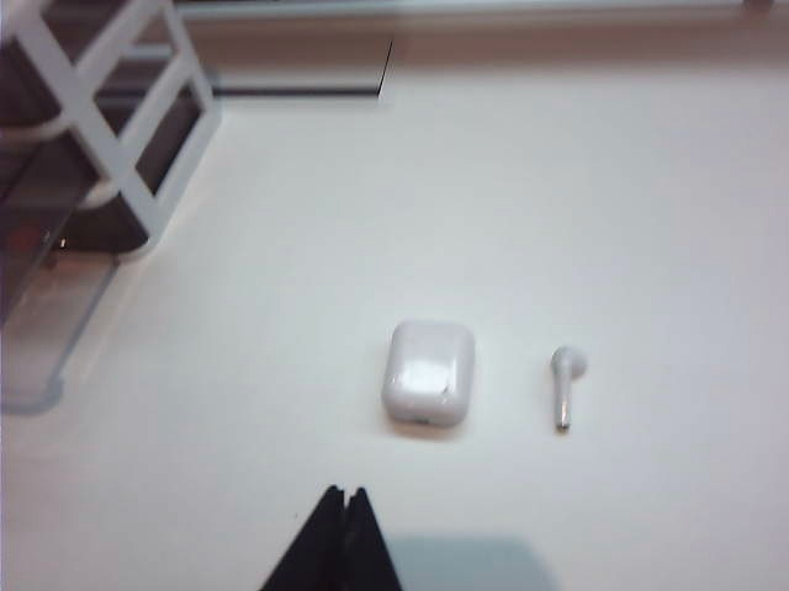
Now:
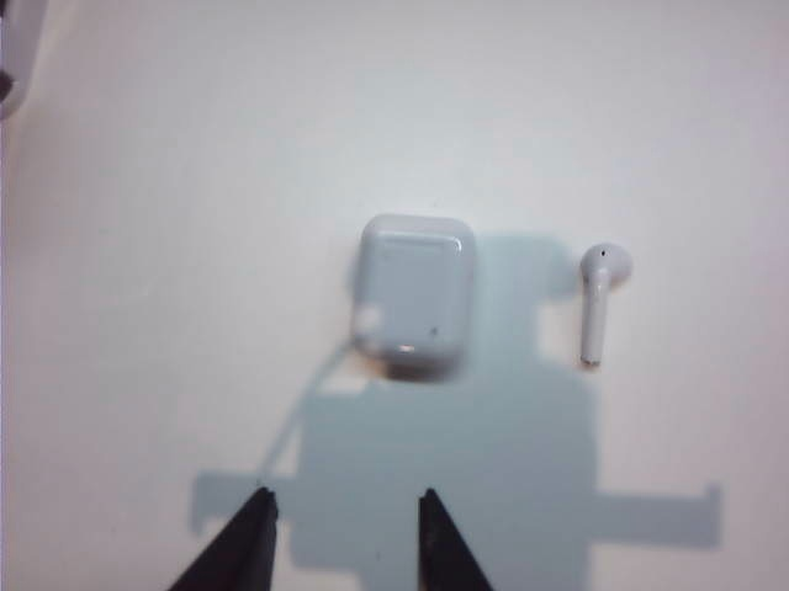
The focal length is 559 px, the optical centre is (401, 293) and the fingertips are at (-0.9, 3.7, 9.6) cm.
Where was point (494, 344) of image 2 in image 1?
[489, 416]
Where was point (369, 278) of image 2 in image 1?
[396, 357]
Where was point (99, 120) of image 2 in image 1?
[206, 265]
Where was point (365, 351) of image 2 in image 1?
[393, 409]
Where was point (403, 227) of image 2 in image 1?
[424, 322]
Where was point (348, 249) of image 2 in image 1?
[381, 348]
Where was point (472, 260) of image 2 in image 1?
[473, 351]
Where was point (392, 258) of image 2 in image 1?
[415, 341]
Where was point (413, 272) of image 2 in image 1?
[430, 351]
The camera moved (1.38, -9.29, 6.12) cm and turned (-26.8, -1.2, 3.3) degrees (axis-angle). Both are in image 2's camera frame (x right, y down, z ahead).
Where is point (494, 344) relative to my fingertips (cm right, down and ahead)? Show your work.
Same point in image 1: (489, 416)
Lens distortion: small
With the camera's turn undone = (489, 416) rotated by (26.8, 1.2, -3.3) degrees = (502, 144)
Shift in y = 144 - 344 = -200 px
Pixels from centre = 144 - 293 = -149 px
Depth = (focal length * move down - pixels from centre * move ahead) / shift = (559 * (-9.29) - (-149) * 6.12) / (-200) = (-5193.11 - (-911.88)) / (-200) = -4281.23 / (-200) = 21.4 cm
Right of the camera = (x - centre x) * depth / focal length = (494 - 401) * 21.4 / 559 = 3.6 cm
Down from the camera = (y - centre y) * depth / focal length = (344 - 293) * 21.4 / 559 = 2.0 cm
Offset = (right, down, depth) - fingertips = (3.6, 2.0, 21.4) - (-0.9, 3.7, 9.6) = (4.5, -1.7, 11.8) cm
Would the fingertips close on that exact spot? no
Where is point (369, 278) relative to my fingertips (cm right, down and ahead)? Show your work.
Same point in image 1: (396, 357)
Lens distortion: small
With the camera's turn undone = (396, 357) rotated by (26.8, 1.2, -3.3) degrees = (404, 87)
Shift in y = 87 - 278 = -191 px
Pixels from centre = 87 - 293 = -206 px
Depth = (focal length * move down - pixels from centre * move ahead) / shift = (559 * (-9.29) - (-206) * 6.12) / (-191) = (-5193.11 - (-1260.72)) / (-191) = -3932.39 / (-191) = 20.6 cm
Right of the camera = (x - centre x) * depth / focal length = (369 - 401) * 20.6 / 559 = -1.2 cm
Down from the camera = (y - centre y) * depth / focal length = (278 - 293) * 20.6 / 559 = -0.6 cm
Offset = (right, down, depth) - fingertips = (-1.2, -0.6, 20.6) - (-0.9, 3.7, 9.6) = (-0.3, -4.3, 11.0) cm
Would the fingertips close on that exact spot? no
